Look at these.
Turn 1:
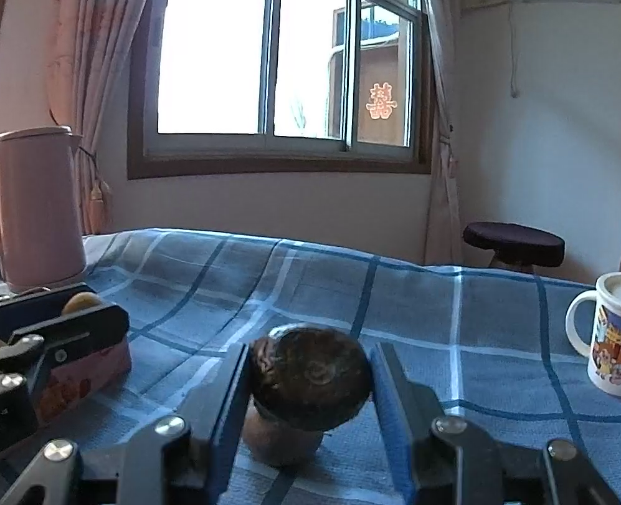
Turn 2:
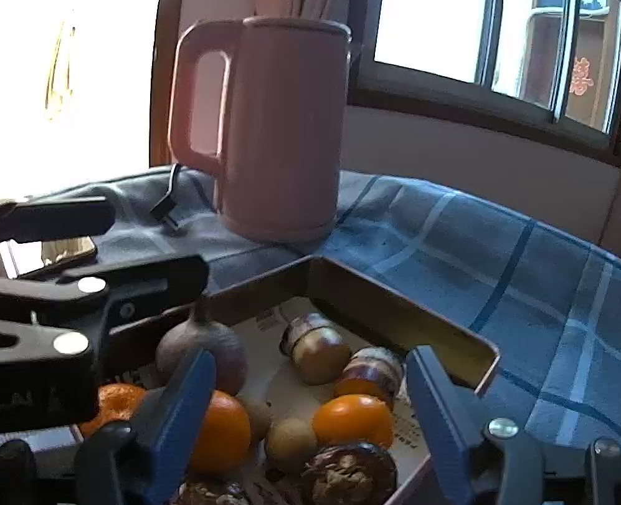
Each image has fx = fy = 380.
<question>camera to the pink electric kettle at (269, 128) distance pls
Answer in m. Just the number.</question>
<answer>0.36</answer>
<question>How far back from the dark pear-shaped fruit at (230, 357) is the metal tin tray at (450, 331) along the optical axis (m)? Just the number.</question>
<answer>0.04</answer>
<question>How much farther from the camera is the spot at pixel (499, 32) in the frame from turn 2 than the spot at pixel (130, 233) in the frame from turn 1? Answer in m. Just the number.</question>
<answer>0.63</answer>
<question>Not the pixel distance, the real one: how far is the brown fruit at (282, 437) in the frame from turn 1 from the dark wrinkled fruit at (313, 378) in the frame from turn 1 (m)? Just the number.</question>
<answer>0.11</answer>
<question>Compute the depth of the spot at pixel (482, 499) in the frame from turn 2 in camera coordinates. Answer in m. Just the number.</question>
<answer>0.06</answer>
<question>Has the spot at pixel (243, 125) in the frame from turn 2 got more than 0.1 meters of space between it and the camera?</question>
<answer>yes</answer>
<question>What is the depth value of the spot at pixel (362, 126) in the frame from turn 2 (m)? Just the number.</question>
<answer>1.17</answer>
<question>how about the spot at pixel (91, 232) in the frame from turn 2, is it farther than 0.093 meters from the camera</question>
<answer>yes</answer>
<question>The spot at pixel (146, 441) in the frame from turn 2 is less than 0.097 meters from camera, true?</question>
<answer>yes</answer>
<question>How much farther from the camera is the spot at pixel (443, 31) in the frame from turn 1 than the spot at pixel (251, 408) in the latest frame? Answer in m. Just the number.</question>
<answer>1.85</answer>
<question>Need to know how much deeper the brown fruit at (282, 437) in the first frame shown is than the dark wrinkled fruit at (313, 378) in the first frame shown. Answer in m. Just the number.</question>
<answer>0.09</answer>
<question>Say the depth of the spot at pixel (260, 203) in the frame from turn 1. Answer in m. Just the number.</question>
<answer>1.59</answer>
